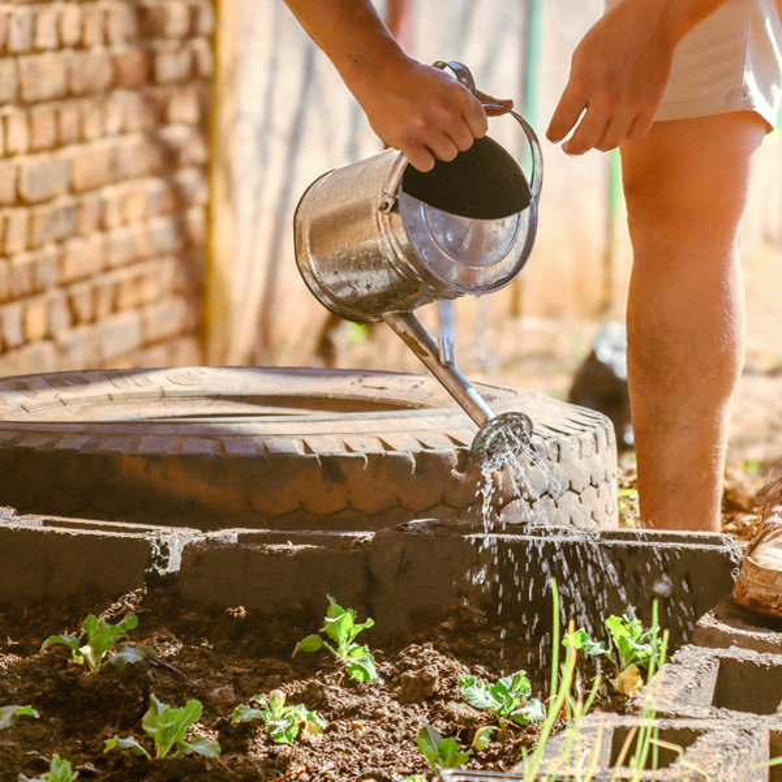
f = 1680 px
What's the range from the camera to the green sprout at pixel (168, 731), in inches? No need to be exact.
About 52in.

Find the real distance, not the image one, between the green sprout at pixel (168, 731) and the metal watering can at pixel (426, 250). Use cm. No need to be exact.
About 59cm.

